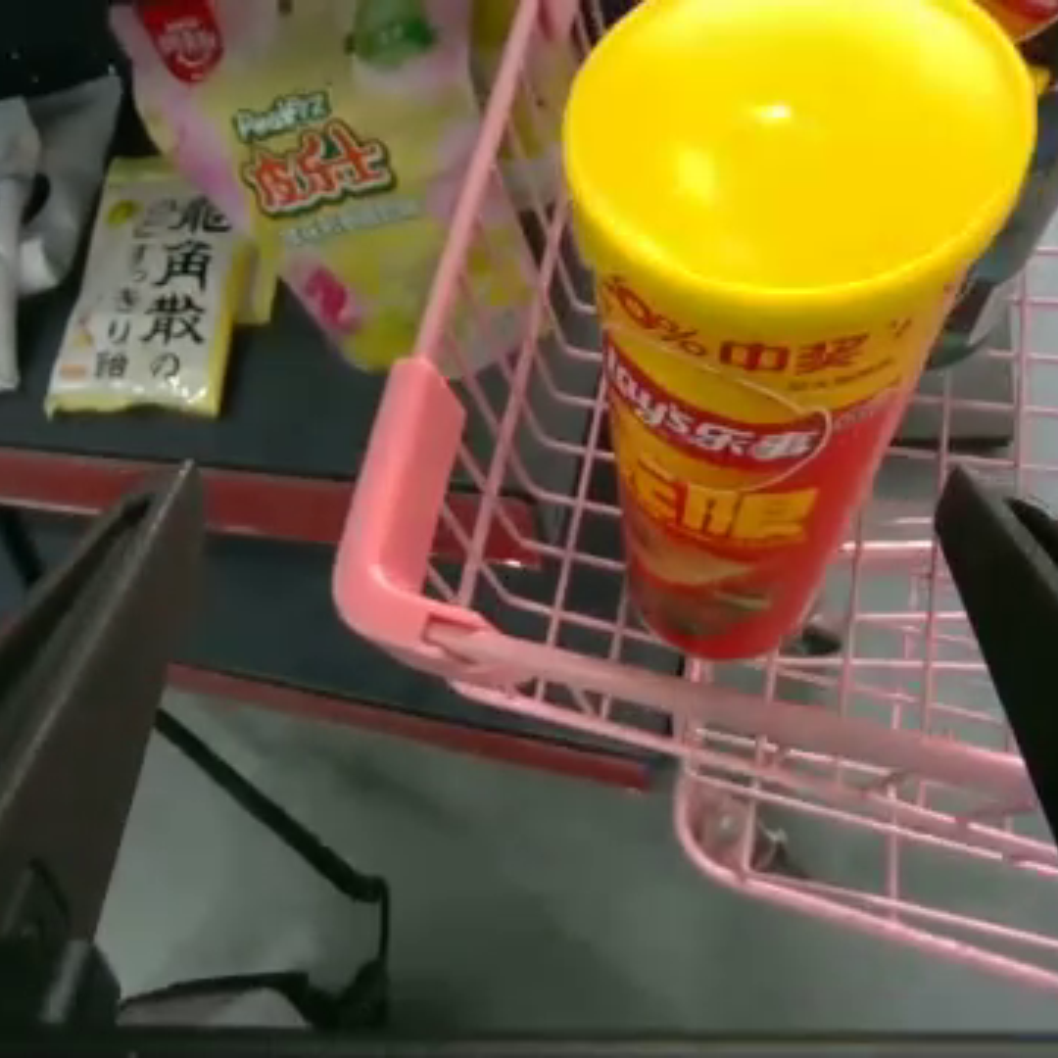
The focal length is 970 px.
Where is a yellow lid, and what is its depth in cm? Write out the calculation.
Position in the image: (800, 130)
Endpoints: (565, 154), (1030, 154)
Apparent size = 1030 - 565 = 465 px
Actual size ≈ 6.5 cm
Depth = focal length · actual size / apparent size = 970 · 6.5 / 465 = 13.6 cm
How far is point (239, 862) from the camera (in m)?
1.01
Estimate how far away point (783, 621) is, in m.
0.27
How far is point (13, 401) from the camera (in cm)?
62.3
